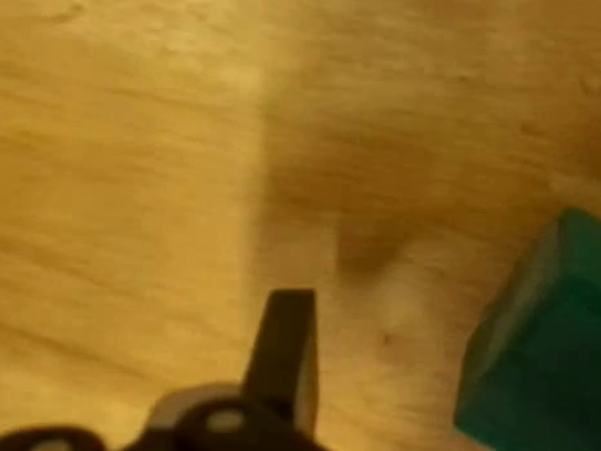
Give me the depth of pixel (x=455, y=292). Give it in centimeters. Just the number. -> 18.9
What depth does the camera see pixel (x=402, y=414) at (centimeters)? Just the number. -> 20.1
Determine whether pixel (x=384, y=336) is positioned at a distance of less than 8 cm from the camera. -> No
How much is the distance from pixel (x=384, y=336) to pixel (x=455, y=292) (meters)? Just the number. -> 0.018
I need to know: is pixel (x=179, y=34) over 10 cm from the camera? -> Yes
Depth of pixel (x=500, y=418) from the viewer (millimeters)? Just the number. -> 154
